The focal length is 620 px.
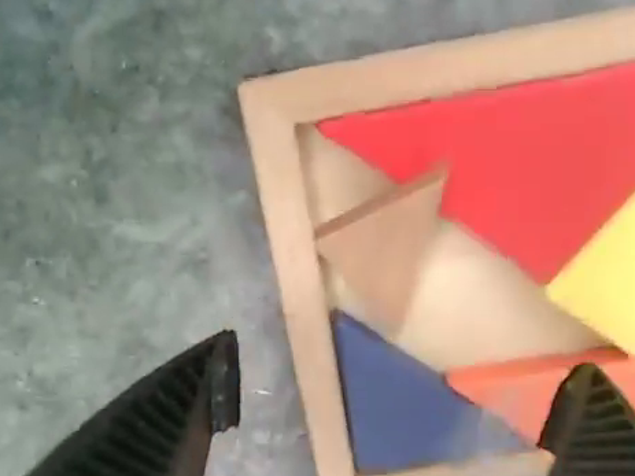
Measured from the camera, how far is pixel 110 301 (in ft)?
0.508

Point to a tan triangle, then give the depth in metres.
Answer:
(379, 247), 0.146 metres

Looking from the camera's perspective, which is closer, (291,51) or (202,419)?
(202,419)

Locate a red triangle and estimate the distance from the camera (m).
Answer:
(523, 161), 0.140 m

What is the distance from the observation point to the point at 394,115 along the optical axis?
0.438 feet

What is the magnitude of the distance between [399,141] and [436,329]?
5.5cm

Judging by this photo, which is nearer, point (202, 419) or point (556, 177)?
point (202, 419)

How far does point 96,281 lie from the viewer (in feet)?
0.502

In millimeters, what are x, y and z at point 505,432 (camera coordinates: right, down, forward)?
(51, 53, 171)

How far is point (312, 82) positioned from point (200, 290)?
0.195 ft

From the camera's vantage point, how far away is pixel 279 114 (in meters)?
0.133

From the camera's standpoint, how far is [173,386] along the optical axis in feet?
0.348

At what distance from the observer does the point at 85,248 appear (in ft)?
0.490

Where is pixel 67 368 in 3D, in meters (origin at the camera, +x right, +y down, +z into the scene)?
(-0.066, 0.035, 0.161)

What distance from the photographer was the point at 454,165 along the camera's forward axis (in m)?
0.139

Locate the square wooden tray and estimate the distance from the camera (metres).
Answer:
(279, 199), 0.140 metres

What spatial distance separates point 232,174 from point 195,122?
15 mm

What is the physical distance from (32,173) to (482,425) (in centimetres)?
13.2

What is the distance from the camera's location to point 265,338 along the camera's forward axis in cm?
16.3

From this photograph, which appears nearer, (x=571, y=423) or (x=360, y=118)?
(x=571, y=423)
